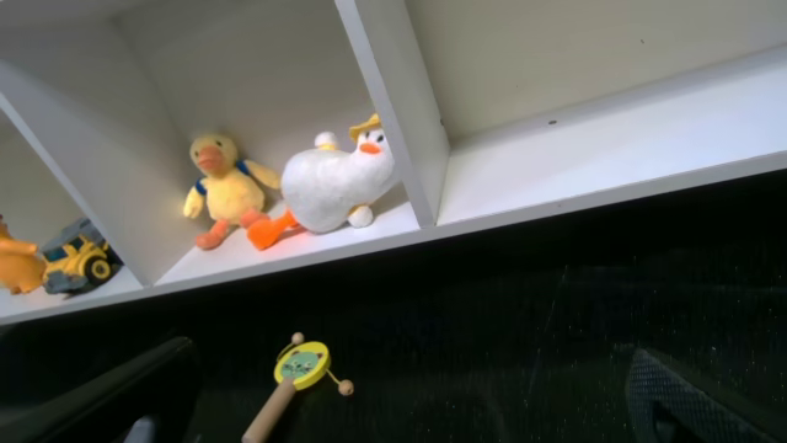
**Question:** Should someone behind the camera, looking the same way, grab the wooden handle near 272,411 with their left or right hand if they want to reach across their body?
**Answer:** right

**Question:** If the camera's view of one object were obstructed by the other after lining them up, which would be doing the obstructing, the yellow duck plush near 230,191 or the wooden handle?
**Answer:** the wooden handle

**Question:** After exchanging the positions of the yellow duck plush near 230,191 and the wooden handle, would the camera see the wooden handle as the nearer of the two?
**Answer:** no

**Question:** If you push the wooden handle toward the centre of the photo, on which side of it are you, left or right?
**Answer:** left

